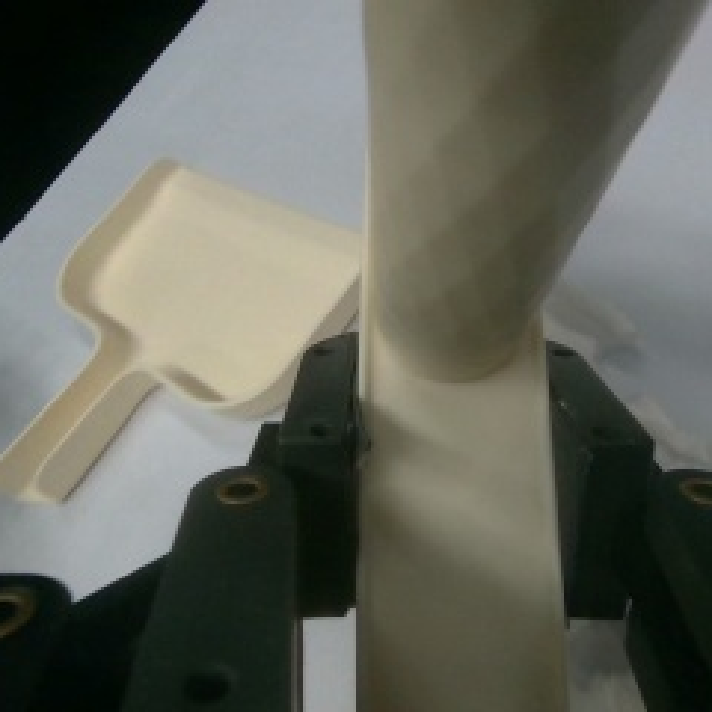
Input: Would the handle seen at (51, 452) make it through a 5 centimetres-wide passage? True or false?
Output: true
